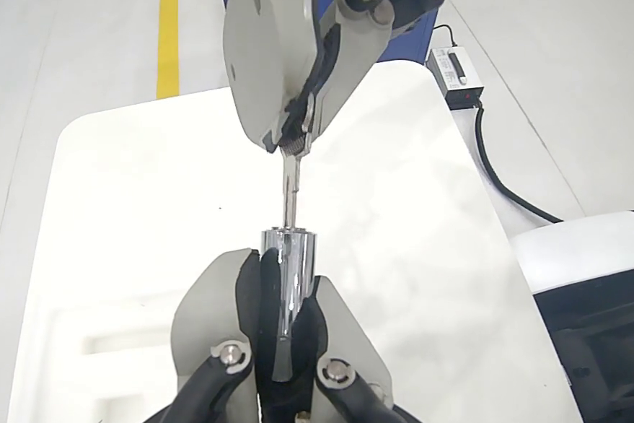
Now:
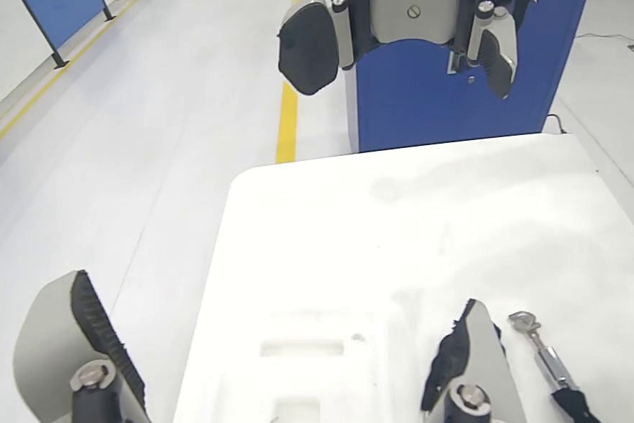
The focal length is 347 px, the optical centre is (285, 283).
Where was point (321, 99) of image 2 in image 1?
[205, 3]
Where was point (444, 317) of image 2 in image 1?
hidden
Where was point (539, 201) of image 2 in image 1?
[389, 140]
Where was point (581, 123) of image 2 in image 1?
[473, 33]
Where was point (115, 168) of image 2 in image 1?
out of view
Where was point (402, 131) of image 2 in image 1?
hidden
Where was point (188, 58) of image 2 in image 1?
out of view
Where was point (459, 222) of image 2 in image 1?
[306, 170]
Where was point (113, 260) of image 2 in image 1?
out of view
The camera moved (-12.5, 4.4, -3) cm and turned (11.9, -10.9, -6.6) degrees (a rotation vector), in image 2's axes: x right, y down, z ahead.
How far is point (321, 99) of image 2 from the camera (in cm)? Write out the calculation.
Same point in image 1: (205, 3)
Lens distortion: too large to triangulate
Estimated depth: about 195.7 cm
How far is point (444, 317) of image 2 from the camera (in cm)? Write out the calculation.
Same point in image 1: hidden, so can't triangulate
Estimated depth: about 42.1 cm
